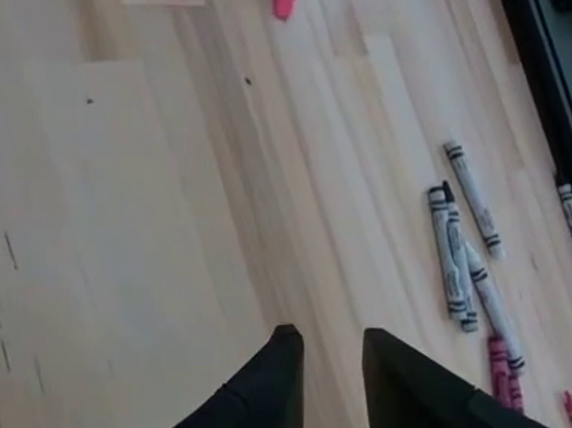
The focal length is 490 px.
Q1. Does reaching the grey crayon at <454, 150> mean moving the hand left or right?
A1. In the photo, the grey crayon at <454, 150> is found to the right of the gripper.

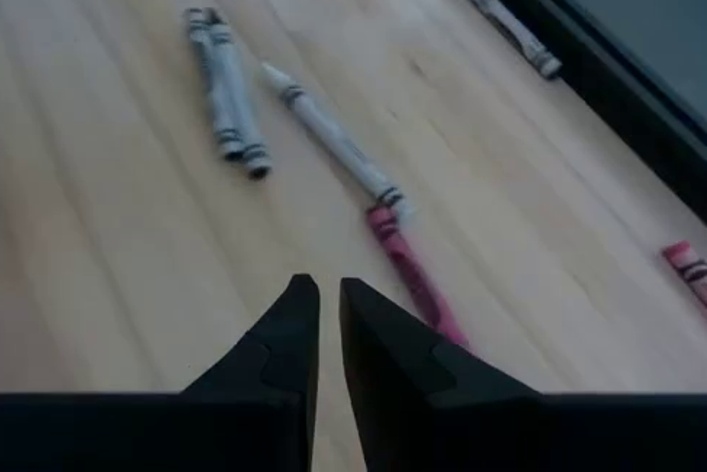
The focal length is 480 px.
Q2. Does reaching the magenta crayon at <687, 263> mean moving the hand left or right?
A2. In the photo, the magenta crayon at <687, 263> is found to the right of the gripper.

